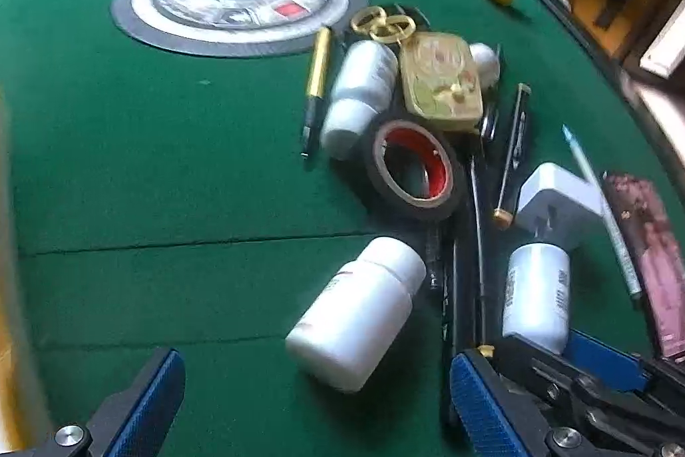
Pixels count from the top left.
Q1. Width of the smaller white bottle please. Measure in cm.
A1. 3.5

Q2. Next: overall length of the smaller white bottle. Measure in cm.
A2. 6.7

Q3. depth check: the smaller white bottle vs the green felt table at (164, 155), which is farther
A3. green felt table

